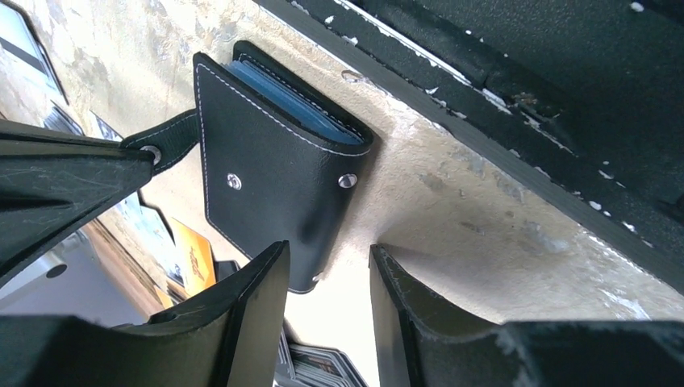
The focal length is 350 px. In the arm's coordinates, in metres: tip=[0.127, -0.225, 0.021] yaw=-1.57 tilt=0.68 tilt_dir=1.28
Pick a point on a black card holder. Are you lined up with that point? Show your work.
Black card holder: at (283, 177)
Where the gripper would land if lowered straight down: (349, 234)
Gap right in the picture ≈ -0.021 m
Gap up in the picture ≈ 0.030 m
Picture right, in the arm's axes = (cos(yaw), sin(yaw)) = (cos(-1.57), sin(-1.57)) = (0.001, -1.000)
Picture up, in the arm's axes = (-sin(yaw), cos(yaw)) = (1.000, 0.001)
Move = gap right × picture right + gap up × picture up = -0.021 × (0.001, -1.000) + 0.030 × (1.000, 0.001) = (0.030, 0.021) m
Target = tip + move = (0.127, -0.225) + (0.030, 0.021) = (0.157, -0.204) m
Distance to move = √(0.030² + 0.021²) = 0.037 m
Lined up (within 0.02 m)? 0.037 ≥ 0.02, so no
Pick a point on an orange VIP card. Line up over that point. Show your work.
Orange VIP card: at (193, 247)
Where the gripper would land if lowered straight down: (349, 234)
Gap right in the picture ≈ -0.155 m
Gap up in the picture ≈ -0.103 m
Picture right, in the arm's axes = (cos(yaw), sin(yaw)) = (cos(-1.57), sin(-1.57)) = (0.001, -1.000)
Picture up, in the arm's axes = (-sin(yaw), cos(yaw)) = (1.000, 0.001)
Move = gap right × picture right + gap up × picture up = -0.155 × (0.001, -1.000) + (-0.103) × (1.000, 0.001) = (-0.103, 0.155) m
Target = tip + move = (0.127, -0.225) + (-0.103, 0.155) = (0.024, -0.070) m
Distance to move = √((-0.103)² + 0.155²) = 0.186 m
Lined up already (within 0.02 m)? 0.186 ≥ 0.02, so no
